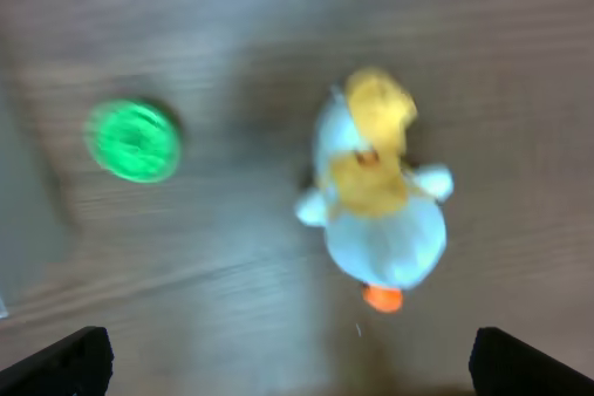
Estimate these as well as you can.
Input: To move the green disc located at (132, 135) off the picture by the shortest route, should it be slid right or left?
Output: left
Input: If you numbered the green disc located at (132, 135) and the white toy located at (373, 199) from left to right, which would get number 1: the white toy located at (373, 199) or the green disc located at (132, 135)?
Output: the green disc
